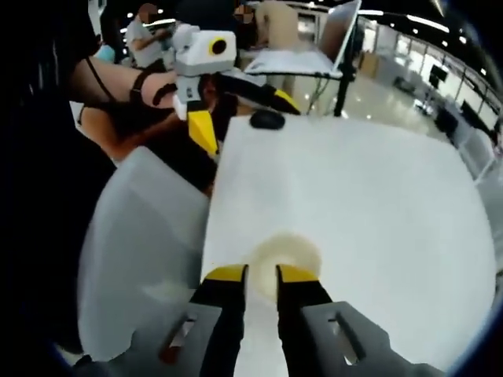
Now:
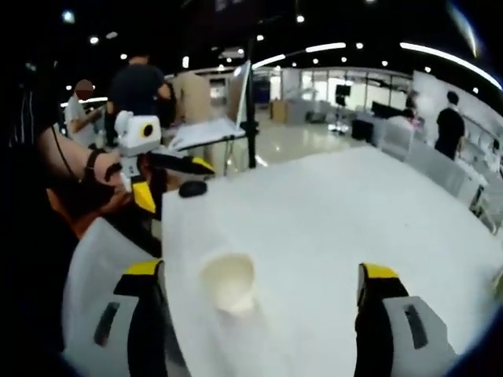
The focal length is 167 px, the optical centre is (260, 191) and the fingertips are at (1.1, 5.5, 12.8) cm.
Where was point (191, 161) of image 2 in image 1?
[272, 93]
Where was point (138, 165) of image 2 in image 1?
[200, 88]
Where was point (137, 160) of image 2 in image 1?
[199, 82]
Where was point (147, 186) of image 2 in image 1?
[209, 115]
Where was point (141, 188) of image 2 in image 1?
[199, 118]
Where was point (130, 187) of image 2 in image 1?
[185, 115]
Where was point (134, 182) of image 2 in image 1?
[190, 109]
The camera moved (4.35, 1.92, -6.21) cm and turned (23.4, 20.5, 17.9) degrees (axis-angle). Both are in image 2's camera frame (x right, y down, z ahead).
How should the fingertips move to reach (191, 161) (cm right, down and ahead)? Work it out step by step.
Same point in image 1: (272, 93)
Lens distortion: too large to triangulate
Estimated depth ≈ 29.1 cm
Right of the camera ≈ -13.0 cm
Down from the camera ≈ -5.6 cm
From the fingertips = (right, down, depth) - fingertips = (-13.0, -5.6, 29.1) - (1.1, 5.5, 12.8) = (-14.1, -11.1, 16.3) cm
Would closing now pinch that exact spot? no
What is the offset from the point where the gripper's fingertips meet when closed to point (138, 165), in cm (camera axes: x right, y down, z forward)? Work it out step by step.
Same point in image 1: (200, 88)
Lens distortion: too large to triangulate
Estimated depth ≈ 23.3 cm
Right of the camera ≈ -21.3 cm
Down from the camera ≈ -4.5 cm
From the fingertips = (right, down, depth) - fingertips = (-21.3, -4.5, 23.3) - (1.1, 5.5, 12.8) = (-22.4, -10.0, 10.5) cm
Would closing now pinch that exact spot? no
